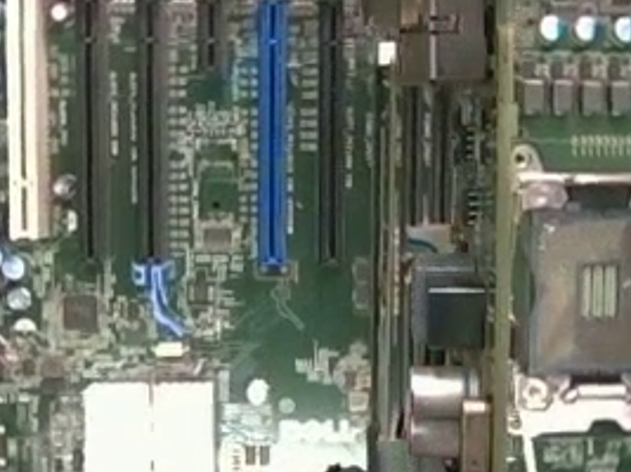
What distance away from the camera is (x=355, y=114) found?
1.056ft

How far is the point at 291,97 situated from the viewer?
32.1 cm

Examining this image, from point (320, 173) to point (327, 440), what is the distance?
9.5cm

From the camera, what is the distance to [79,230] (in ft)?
1.053

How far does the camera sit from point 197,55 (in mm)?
317

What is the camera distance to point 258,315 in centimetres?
32.8

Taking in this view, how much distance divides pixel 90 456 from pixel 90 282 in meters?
0.060

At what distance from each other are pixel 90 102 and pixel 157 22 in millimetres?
35

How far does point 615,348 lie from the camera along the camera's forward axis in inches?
12.86

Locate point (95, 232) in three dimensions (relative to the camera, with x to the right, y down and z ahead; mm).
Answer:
(-73, -1, 316)

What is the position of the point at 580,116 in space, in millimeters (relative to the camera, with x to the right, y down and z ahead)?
(93, -42, 323)

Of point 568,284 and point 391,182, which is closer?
point 391,182

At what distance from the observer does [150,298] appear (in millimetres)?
324

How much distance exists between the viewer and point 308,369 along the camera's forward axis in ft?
1.081

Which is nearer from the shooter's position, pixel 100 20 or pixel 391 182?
pixel 391 182

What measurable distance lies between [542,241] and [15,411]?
194mm

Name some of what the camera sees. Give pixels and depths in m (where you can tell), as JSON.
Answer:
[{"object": "motherboard", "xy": [185, 407], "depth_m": 0.327}, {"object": "gpu", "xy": [445, 357]}]
